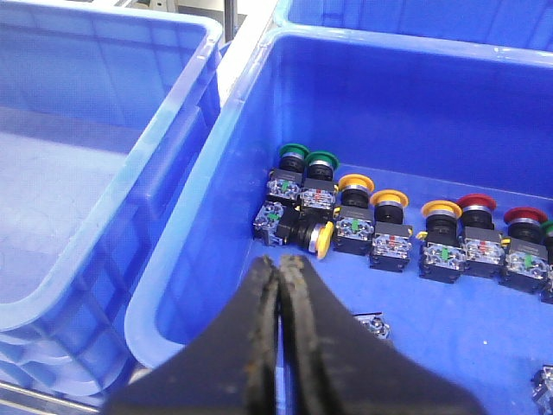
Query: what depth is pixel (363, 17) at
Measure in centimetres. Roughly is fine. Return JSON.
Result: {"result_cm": 69}
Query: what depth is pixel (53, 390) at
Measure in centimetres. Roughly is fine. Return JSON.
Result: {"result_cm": 32}
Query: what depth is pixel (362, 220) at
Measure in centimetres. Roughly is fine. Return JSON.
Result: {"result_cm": 42}
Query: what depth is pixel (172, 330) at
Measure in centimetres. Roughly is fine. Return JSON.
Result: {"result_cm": 25}
